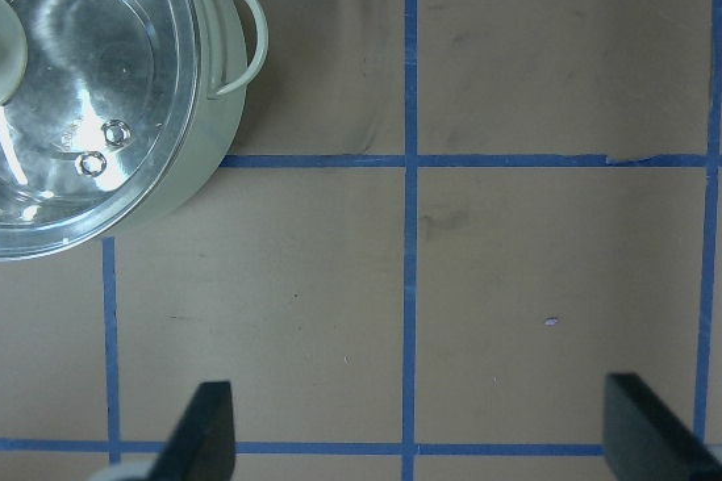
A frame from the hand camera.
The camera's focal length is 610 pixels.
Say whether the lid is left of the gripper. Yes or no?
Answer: Yes
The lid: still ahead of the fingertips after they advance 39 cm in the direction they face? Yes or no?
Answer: No
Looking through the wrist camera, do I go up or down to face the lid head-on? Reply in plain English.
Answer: For the fingers to point right at the lid, the wrist-cam view says move up.
